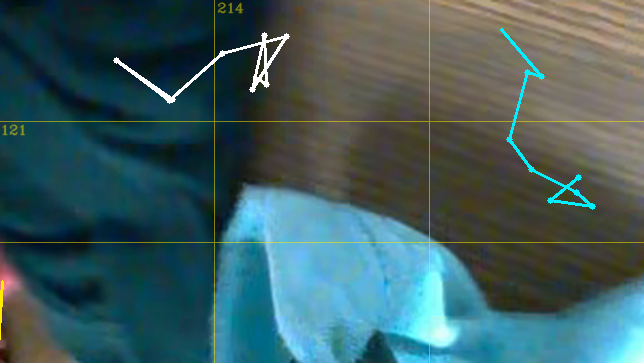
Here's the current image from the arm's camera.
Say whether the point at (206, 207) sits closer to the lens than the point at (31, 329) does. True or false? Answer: true
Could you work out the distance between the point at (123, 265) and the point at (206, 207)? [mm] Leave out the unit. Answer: 22
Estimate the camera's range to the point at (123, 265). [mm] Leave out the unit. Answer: 160
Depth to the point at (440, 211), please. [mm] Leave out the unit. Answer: 165
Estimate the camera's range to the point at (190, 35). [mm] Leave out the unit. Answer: 149
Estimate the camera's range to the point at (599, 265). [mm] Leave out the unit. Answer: 158
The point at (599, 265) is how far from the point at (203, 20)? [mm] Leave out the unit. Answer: 104
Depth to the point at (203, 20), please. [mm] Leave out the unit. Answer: 149
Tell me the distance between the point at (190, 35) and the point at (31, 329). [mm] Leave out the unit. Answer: 95
